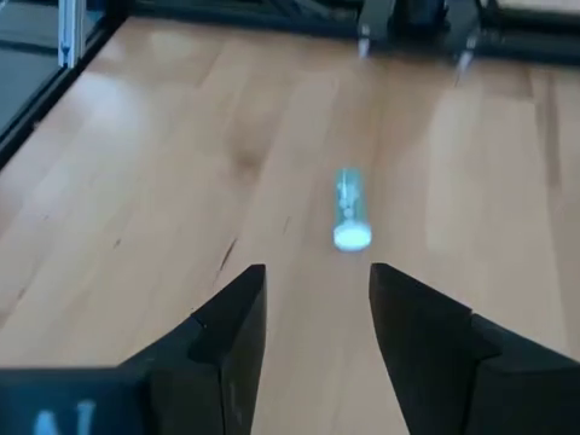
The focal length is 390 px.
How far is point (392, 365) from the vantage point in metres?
0.098

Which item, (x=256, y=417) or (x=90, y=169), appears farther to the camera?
(x=90, y=169)

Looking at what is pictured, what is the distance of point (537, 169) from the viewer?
33.1 centimetres

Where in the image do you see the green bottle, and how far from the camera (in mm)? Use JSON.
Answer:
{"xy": [349, 212], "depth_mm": 296}

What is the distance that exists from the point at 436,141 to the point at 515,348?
1.046 feet

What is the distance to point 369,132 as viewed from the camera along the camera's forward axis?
359 mm

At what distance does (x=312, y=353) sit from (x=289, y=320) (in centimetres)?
2.6

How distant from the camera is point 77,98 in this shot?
0.399 metres

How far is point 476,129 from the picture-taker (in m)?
0.358

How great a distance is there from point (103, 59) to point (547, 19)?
0.491 metres

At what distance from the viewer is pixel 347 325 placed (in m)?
0.263

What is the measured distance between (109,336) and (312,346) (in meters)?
0.138

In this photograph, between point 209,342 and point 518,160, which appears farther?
point 518,160

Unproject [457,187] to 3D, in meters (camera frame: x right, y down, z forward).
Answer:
(0.139, -0.025, 0.322)

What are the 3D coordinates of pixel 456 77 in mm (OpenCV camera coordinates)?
(170, -143, 397)

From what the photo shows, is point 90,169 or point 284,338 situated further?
point 90,169

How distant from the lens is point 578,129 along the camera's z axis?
354mm

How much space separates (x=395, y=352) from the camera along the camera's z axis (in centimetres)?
9.6
